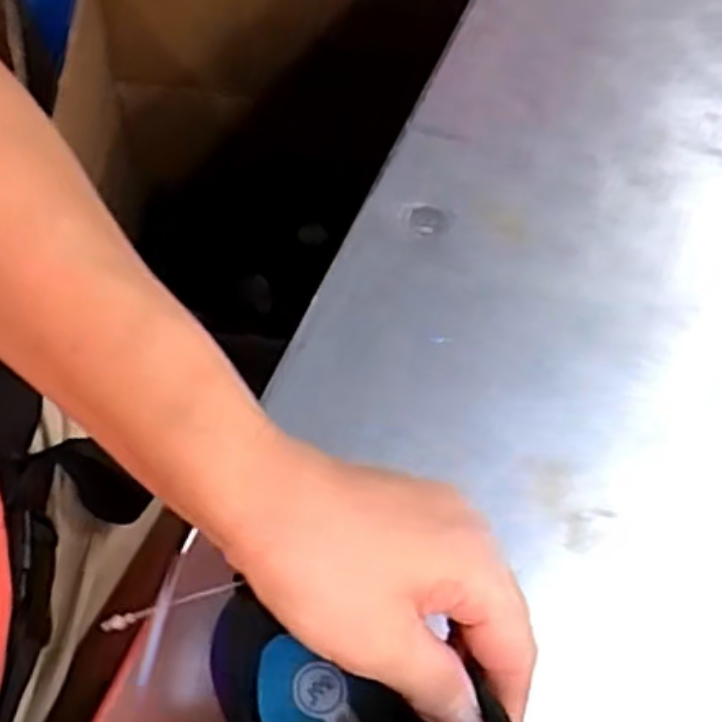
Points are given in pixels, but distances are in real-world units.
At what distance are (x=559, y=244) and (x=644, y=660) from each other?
194mm

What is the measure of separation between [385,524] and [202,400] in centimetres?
6.4

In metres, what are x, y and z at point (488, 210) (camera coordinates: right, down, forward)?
(0.060, -0.070, 0.461)

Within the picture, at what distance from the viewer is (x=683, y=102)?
0.492m

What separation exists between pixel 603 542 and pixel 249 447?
7.83 inches

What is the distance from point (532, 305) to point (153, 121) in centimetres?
63.2

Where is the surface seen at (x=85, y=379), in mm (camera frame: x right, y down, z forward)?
(-82, 6, 273)

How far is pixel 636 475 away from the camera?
0.415m

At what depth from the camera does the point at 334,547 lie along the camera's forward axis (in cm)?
26.0

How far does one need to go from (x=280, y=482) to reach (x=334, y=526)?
0.020m

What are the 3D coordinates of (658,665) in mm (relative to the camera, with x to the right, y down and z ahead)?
(123, 128, 388)

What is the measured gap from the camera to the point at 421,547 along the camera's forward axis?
0.272 meters

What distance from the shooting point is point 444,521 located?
0.279 m

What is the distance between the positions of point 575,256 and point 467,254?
0.052 metres

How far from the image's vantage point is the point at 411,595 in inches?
10.66

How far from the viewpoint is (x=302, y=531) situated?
0.257 meters

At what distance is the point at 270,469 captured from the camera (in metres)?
0.263

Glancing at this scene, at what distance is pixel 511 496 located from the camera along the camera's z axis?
0.401 meters
